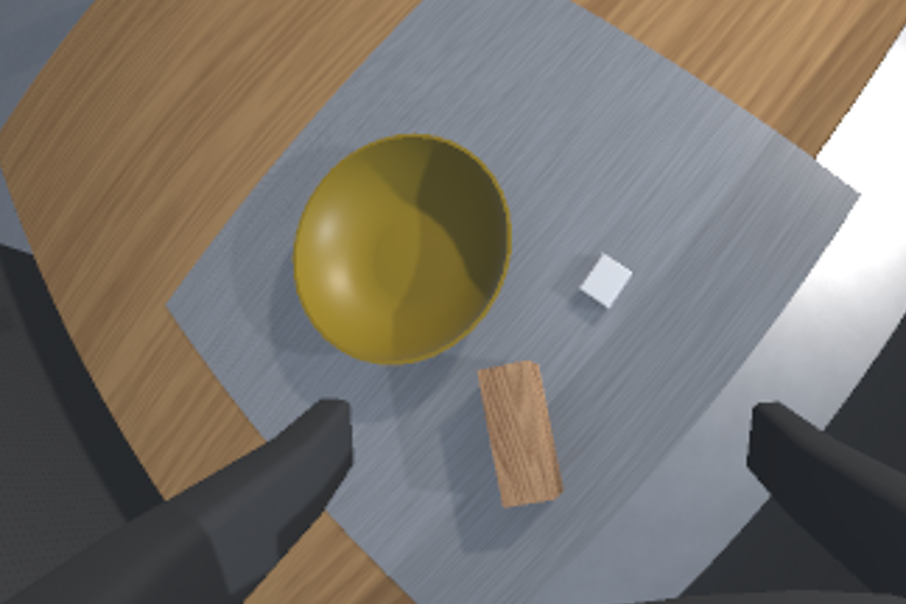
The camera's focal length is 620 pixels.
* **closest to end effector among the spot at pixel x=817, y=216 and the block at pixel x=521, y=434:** the block at pixel x=521, y=434
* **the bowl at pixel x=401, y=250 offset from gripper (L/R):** 4.1 inches to the left
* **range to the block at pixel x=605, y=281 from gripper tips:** 11.3 inches
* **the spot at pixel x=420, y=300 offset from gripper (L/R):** 3.4 inches to the left
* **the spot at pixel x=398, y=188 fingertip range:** 14.4 inches
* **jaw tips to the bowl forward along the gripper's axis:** 13.0 inches
